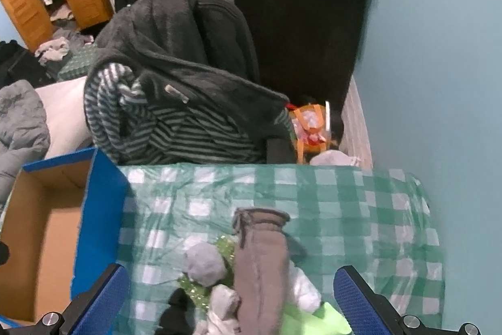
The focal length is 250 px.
Looking at this photo directly, which side of the picture is the black balled sock at column 173, row 324 on, left or right? Answer: left
From the camera's view, to catch the long taupe fleece mitten before it topples sideways into the black balled sock at column 173, row 324, put the support on its right or left side? Answer: left
